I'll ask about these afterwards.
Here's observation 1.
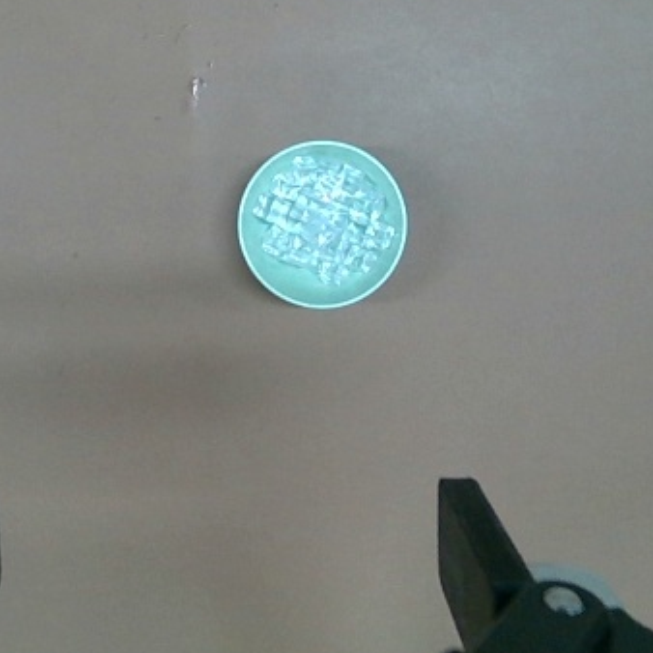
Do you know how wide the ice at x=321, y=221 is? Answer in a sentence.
The width across the ice at x=321, y=221 works out to 4.3 in.
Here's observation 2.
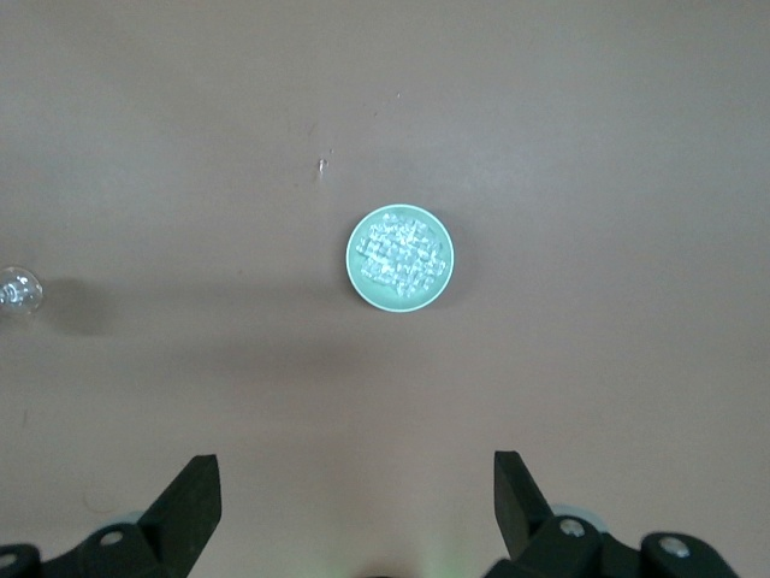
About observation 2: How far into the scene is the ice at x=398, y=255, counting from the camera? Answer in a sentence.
The range from the camera to the ice at x=398, y=255 is 24.0 in.
